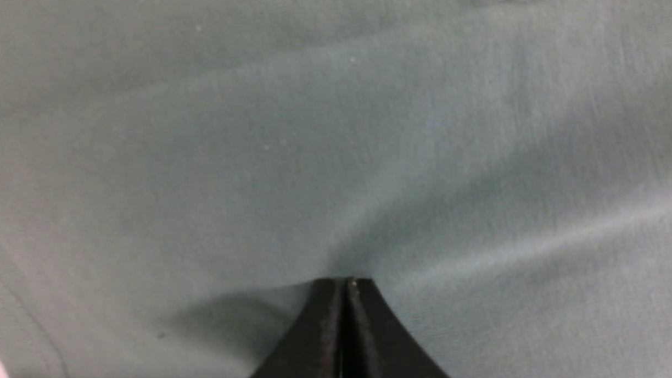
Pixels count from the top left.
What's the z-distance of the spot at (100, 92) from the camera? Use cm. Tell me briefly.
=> The spot at (100, 92) appears at a camera distance of 11.1 centimetres.
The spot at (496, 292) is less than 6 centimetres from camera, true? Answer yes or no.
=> no
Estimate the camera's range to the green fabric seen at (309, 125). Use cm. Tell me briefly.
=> From the lens, the green fabric seen at (309, 125) is about 10.9 centimetres away.
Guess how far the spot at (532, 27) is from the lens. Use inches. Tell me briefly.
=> The camera sees the spot at (532, 27) at a depth of 4.0 inches.
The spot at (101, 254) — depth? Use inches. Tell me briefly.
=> The camera is separated from the spot at (101, 254) by 4.7 inches.
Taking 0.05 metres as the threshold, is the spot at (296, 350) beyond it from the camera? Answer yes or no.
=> yes
